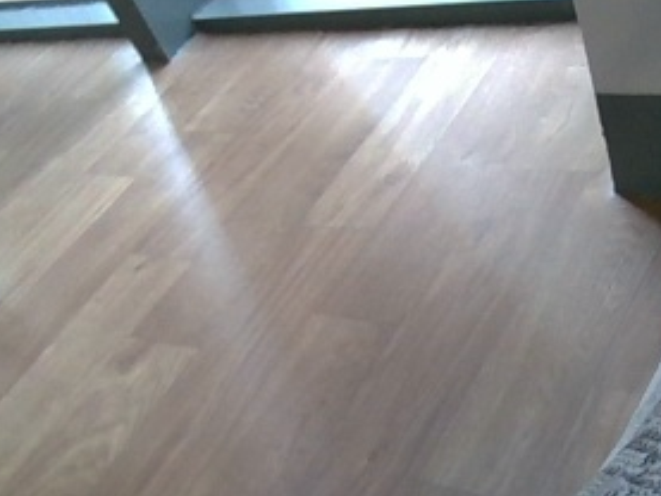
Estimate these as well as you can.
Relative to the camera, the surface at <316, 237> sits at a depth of 119.1 centimeters.
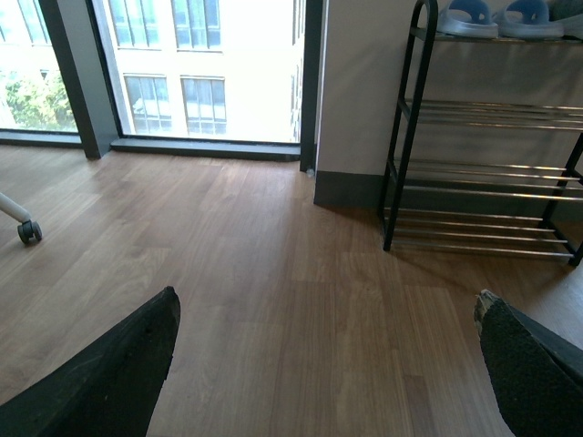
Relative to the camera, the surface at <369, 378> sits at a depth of 63.1 centimeters.
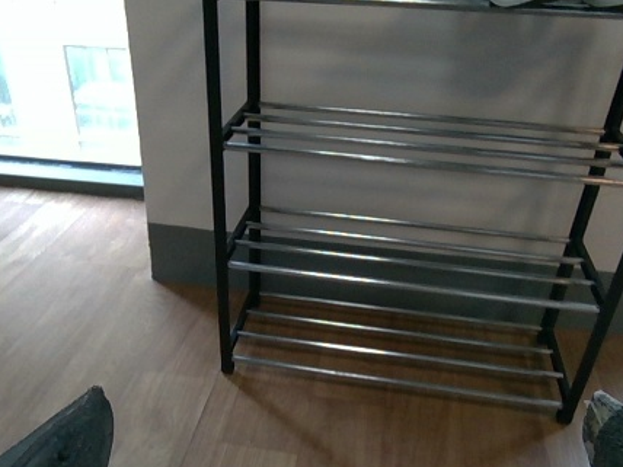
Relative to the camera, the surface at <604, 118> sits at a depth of 81.7 centimeters.
